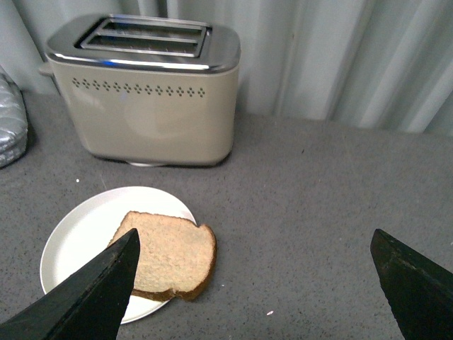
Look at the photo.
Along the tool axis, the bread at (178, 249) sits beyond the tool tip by 167 millimeters.
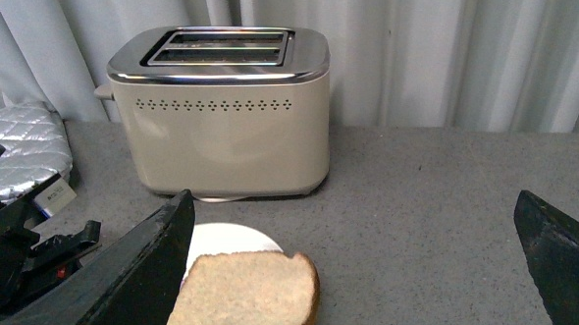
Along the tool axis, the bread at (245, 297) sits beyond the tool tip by 149 millimeters.
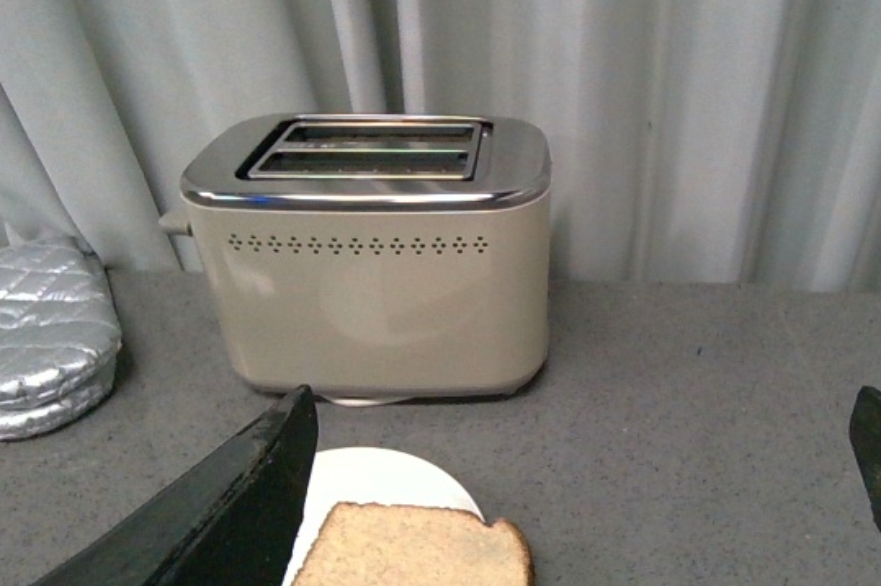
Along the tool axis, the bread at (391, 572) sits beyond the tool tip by 148 millimeters.
